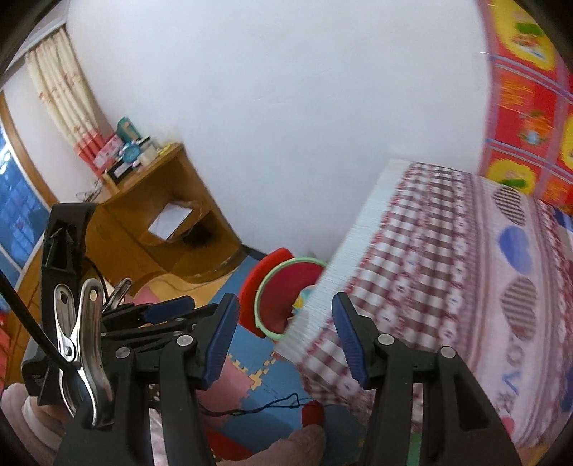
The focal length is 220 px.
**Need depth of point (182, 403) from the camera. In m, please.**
0.045 metres

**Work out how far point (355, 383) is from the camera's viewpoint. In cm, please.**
16.8 centimetres

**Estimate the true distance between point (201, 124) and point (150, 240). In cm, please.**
75.3 centimetres

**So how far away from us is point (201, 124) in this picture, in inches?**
25.0 inches

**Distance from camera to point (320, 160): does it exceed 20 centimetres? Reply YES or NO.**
YES

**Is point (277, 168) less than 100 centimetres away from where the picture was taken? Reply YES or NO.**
YES

